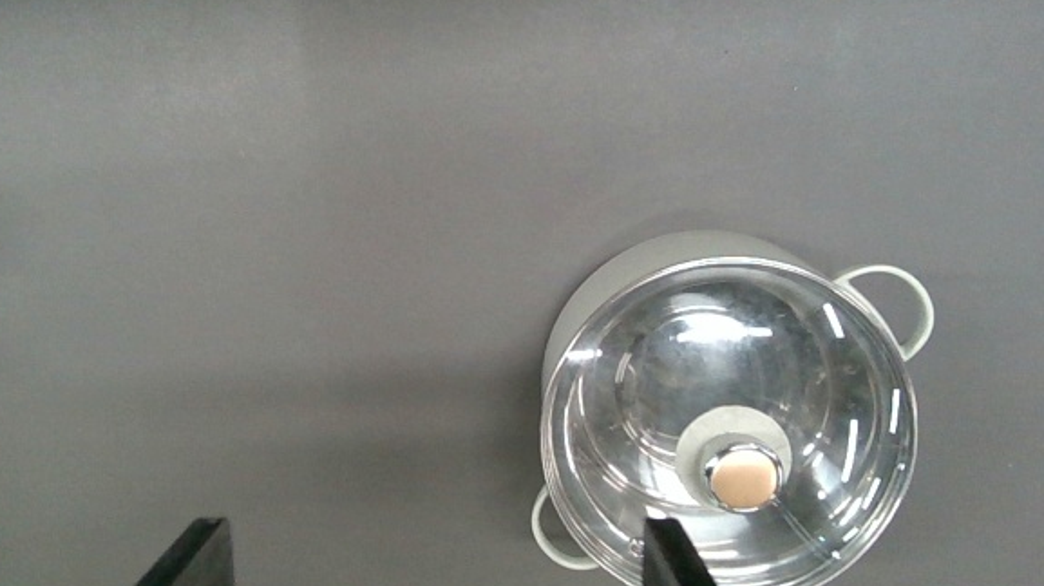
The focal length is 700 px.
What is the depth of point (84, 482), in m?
0.689
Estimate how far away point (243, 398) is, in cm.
64.9
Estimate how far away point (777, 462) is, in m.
0.405
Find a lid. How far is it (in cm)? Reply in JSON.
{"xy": [659, 411], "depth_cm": 56.2}
